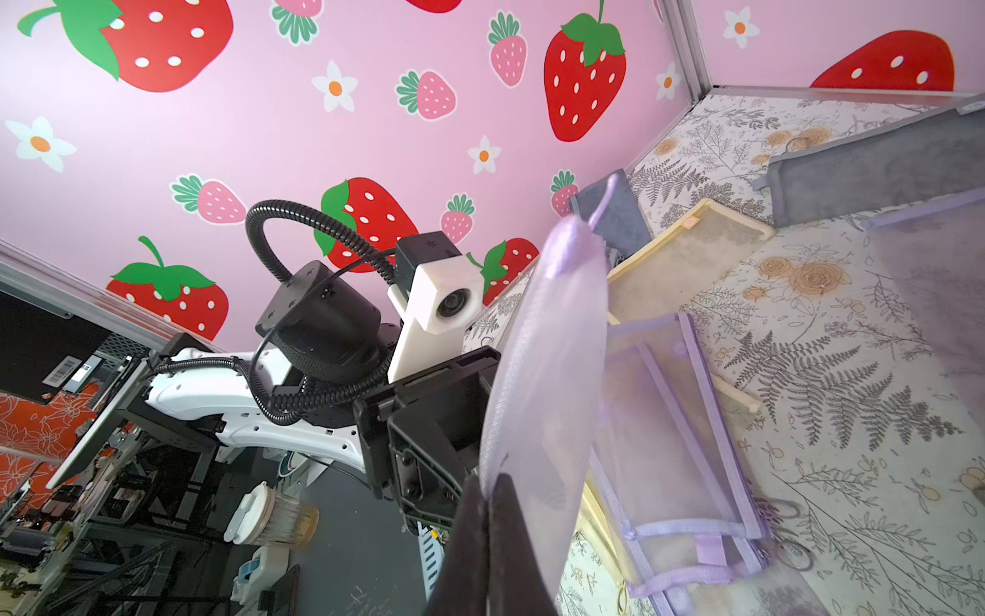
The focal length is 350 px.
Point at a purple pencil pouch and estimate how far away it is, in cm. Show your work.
Pixel: (685, 520)
Opposite edges: (598, 485), (731, 445)
Apparent size = sqrt((731 - 598)^2 + (485 - 445)^2) = 139 px
True size: about 14.5 cm
Distance from the camera = focal length * true size / apparent size = 350 * 14.5 / 139 = 36.5 cm
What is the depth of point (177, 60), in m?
0.458
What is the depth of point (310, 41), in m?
0.490
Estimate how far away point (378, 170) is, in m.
0.596
